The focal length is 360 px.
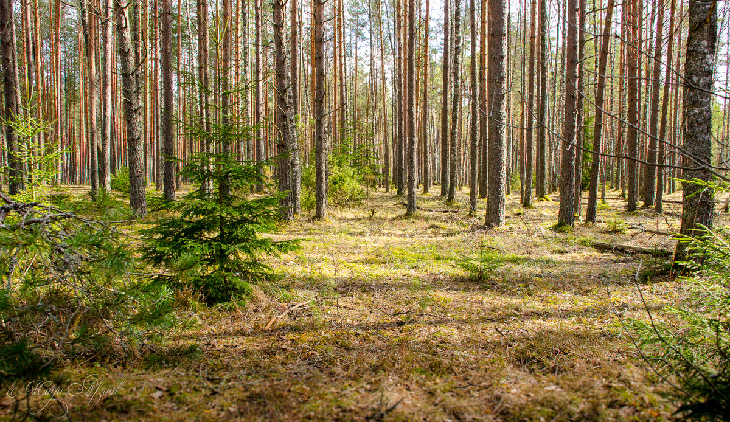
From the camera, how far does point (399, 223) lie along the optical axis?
1084 centimetres

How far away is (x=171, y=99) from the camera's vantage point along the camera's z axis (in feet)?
37.8

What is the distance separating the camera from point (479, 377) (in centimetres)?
275

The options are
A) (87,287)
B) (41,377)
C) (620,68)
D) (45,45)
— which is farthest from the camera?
(45,45)

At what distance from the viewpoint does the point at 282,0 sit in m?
8.41

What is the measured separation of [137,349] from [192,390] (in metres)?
0.79

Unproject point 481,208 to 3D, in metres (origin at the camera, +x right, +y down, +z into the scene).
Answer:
(4.55, -0.08, 13.98)

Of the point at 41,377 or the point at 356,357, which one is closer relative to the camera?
the point at 41,377

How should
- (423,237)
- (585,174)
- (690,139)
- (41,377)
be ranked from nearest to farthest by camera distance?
(41,377), (690,139), (423,237), (585,174)

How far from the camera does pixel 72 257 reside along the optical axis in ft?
7.52

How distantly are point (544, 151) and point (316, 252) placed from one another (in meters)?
11.9

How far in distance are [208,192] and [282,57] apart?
591 cm

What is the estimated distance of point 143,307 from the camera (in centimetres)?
262

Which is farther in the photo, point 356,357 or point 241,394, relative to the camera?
point 356,357

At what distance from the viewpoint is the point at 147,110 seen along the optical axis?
23828 millimetres

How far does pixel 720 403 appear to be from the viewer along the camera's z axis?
176 cm

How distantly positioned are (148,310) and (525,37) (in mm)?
20385

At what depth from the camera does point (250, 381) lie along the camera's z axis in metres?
2.62

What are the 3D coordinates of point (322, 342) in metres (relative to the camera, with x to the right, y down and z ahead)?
(-0.41, 1.27, 3.44)

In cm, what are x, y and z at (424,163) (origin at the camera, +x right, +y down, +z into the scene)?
(328, -264, 1981)

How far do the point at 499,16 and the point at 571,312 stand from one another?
715 centimetres

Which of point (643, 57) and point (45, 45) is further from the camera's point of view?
point (45, 45)

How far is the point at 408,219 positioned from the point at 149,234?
8565 millimetres
